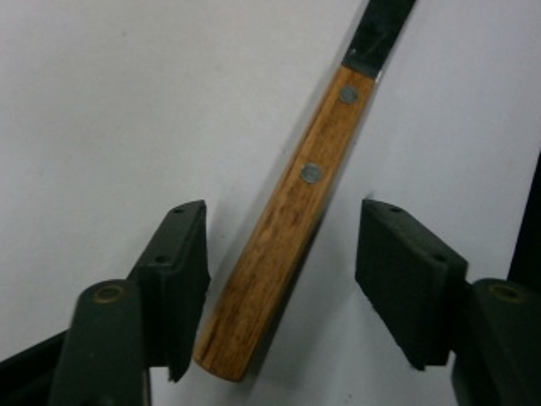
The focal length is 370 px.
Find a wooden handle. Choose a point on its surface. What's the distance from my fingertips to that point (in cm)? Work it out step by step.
Where the fingertips would meet: at (284, 227), depth ≈ 11.4 cm
Wooden handle: at (257, 285), depth ≈ 10.3 cm
Forward = object depth - fingertip depth = 10.3 - 11.4 = -1.1 cm
Right of the fingertips ≈ -0.8 cm
Down from the fingertips ≈ 1.5 cm
Straight-line distance = √(forward² + right² + down²) = √((-1.1)² + (-0.8)² + 1.5²) = 2.0 cm
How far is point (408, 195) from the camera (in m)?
0.116
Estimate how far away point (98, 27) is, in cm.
12.6
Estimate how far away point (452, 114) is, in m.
0.119
